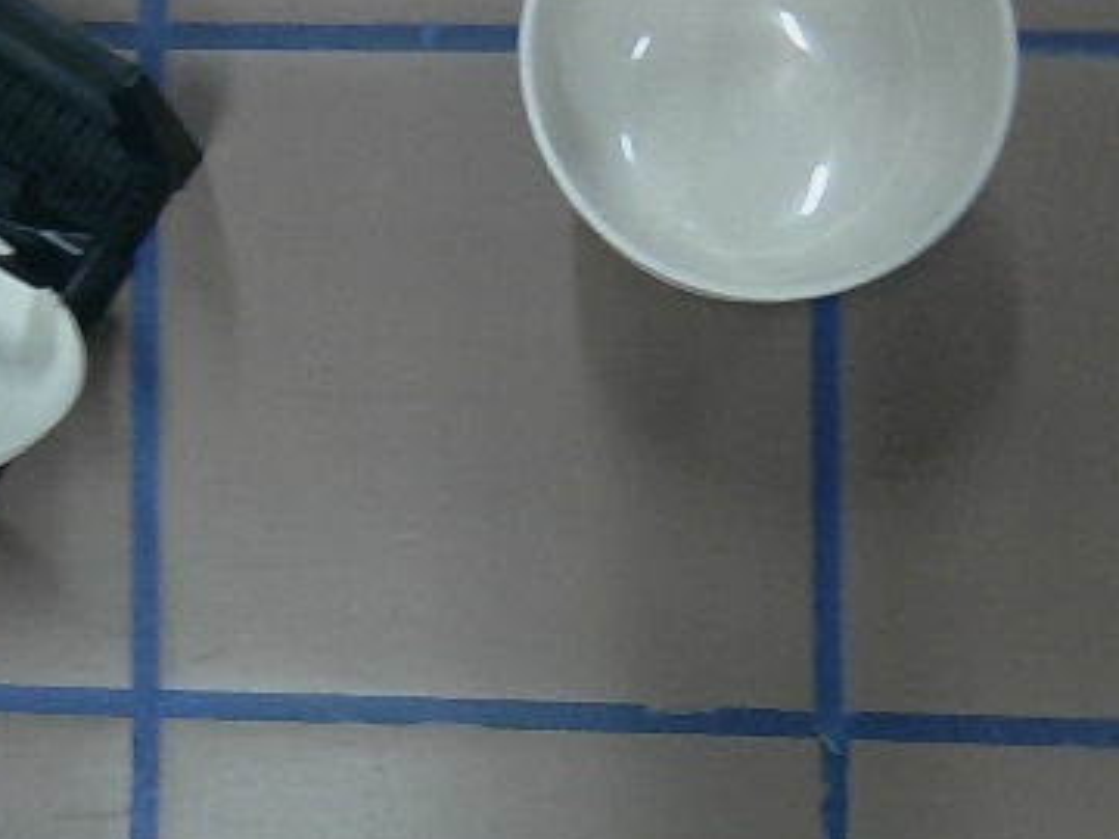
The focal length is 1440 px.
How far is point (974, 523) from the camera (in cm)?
49.9
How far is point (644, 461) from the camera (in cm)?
50.4
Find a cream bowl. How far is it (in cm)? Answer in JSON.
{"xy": [772, 23], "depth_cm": 49.3}
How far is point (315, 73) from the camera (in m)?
0.511
